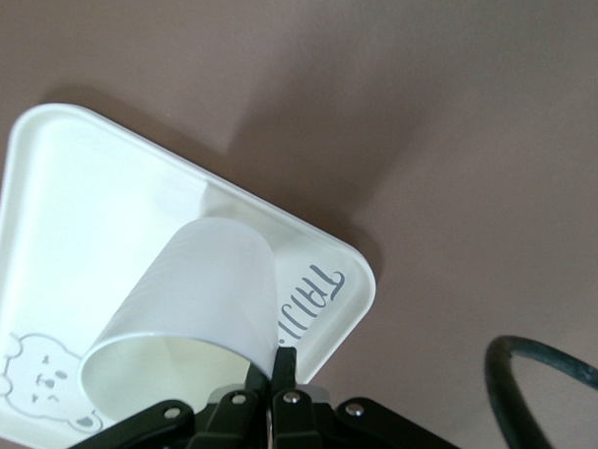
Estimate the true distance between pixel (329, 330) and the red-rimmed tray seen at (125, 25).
red-rimmed tray not visible

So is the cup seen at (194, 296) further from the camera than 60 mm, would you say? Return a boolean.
true

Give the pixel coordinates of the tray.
(72, 208)

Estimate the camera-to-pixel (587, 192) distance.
205 mm

